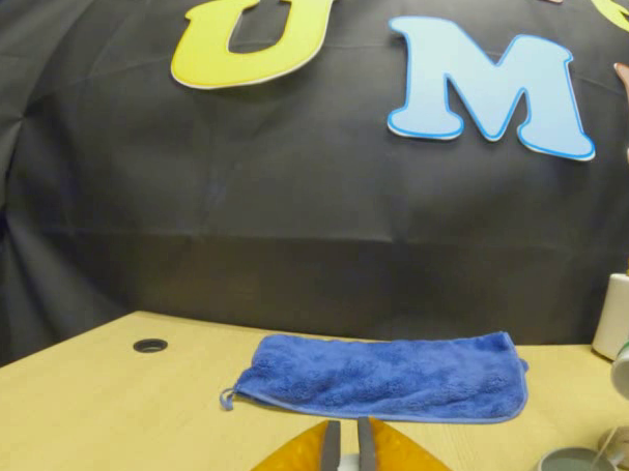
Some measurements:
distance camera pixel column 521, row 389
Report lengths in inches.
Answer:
approx. 11.5 in
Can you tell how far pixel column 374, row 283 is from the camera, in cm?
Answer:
approx. 51.9 cm
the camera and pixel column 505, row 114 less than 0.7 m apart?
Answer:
yes
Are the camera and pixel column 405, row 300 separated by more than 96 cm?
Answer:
no
